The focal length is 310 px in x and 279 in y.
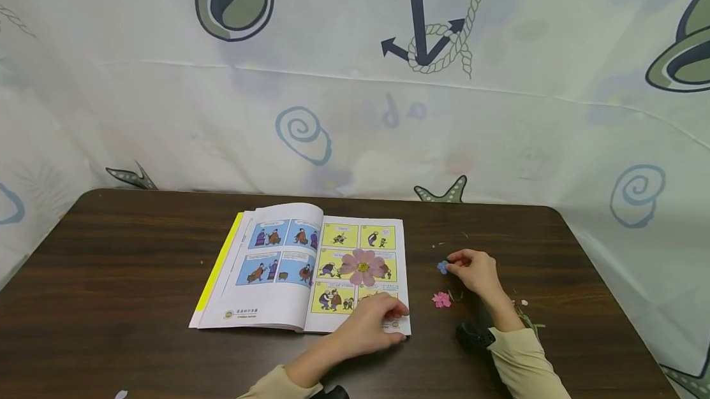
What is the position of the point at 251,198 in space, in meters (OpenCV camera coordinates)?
(-0.225, -0.001, 0.682)

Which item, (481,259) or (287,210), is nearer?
(481,259)

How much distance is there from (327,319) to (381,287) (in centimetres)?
10.4

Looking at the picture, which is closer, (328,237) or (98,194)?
(328,237)

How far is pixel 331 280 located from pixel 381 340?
150 millimetres

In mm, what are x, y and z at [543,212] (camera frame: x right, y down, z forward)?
(443, 35, 701)

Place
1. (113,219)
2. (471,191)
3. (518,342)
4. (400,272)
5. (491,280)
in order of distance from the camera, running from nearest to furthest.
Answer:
(518,342) → (491,280) → (400,272) → (113,219) → (471,191)

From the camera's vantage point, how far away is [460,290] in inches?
20.89

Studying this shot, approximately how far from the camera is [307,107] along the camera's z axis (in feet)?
1.769

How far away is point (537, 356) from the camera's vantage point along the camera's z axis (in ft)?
1.242

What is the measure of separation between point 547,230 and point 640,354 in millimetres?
277

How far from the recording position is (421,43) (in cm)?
46.8

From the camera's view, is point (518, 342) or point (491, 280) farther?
point (491, 280)

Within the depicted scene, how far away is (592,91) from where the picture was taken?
0.496 m

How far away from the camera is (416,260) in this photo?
566mm

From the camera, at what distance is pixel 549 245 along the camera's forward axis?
24.33 inches

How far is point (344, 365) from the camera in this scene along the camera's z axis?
43.0 cm

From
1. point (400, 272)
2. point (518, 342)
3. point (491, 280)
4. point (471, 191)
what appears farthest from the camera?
point (471, 191)

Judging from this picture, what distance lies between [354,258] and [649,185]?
1.716 ft

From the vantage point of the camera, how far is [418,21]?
44.6 cm

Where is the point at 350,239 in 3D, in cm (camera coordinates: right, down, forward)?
(-0.8, 8.3, 56.9)

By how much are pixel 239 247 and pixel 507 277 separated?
493 mm

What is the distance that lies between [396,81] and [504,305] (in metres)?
0.422
